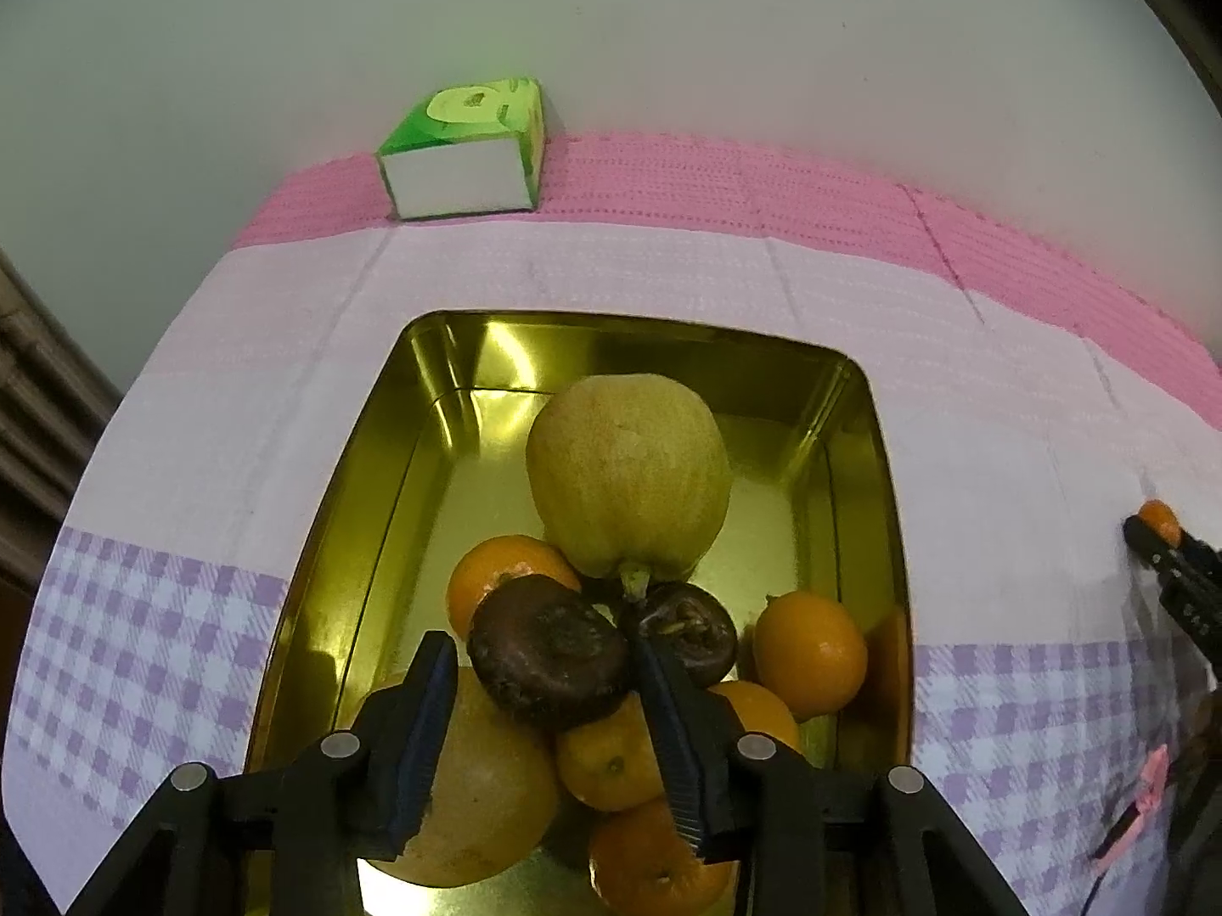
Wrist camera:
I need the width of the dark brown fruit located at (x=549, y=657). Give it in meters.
~0.038 m
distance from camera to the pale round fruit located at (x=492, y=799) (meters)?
~0.108 m
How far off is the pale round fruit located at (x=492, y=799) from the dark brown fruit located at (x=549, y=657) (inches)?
~1.5 in
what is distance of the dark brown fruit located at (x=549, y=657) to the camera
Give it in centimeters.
~10.7 cm
